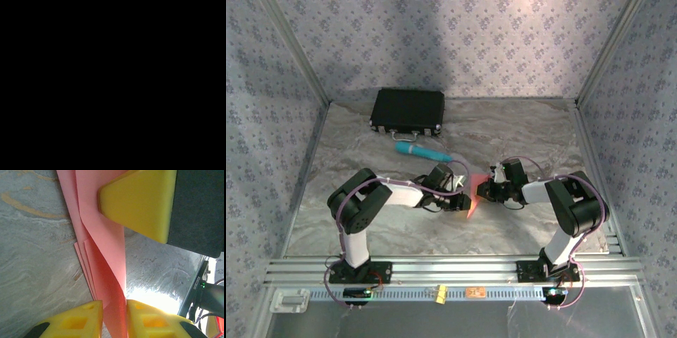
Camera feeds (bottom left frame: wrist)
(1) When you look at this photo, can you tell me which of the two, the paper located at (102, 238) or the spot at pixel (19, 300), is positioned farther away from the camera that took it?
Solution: The paper located at (102, 238)
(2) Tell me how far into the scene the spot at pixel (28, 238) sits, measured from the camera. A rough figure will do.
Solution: Roughly 62 millimetres
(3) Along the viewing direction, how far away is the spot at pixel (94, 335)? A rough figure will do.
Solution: Roughly 58 millimetres
